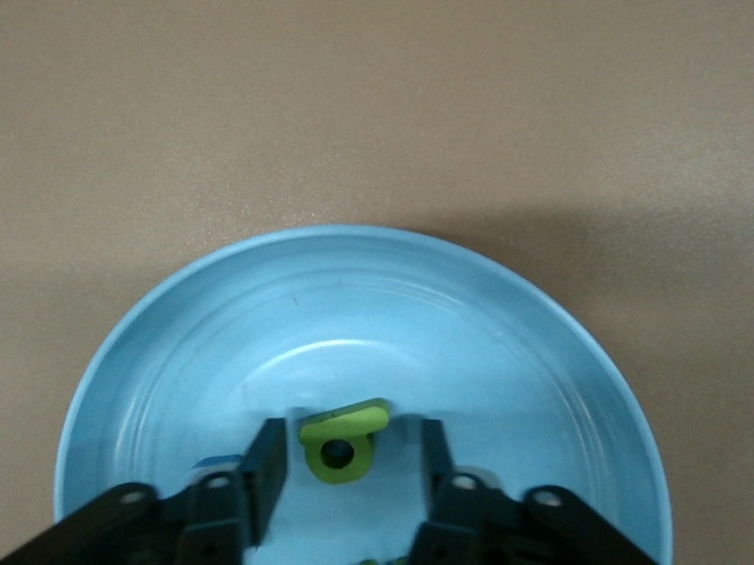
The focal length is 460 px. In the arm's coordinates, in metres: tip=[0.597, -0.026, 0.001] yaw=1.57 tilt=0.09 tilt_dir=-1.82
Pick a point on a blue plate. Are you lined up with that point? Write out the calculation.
Blue plate: pixel (178, 341)
Going straight down, the gripper lands at: (352, 459)
Error right in the picture: about -0.059 m
Error up in the picture: about 0.044 m
Picture right, in the arm's axes = (cos(yaw), sin(yaw)) = (cos(1.57), sin(1.57)) = (0.001, 1.000)
Picture up, in the arm's axes = (-sin(yaw), cos(yaw)) = (-1.000, 0.001)
Move = error right * picture right + error up * picture up = -0.059 * (0.001, 1.000) + 0.044 * (-1.000, 0.001) = (-0.044, -0.059) m
New position = tip + move = (0.597, -0.026) + (-0.044, -0.059) = (0.553, -0.085) m
Length of the move = sqrt((-0.044)^2 + (-0.059)^2) = 0.074 m
Lined up (within 0.02 m)? 0.074 >= 0.02, so no
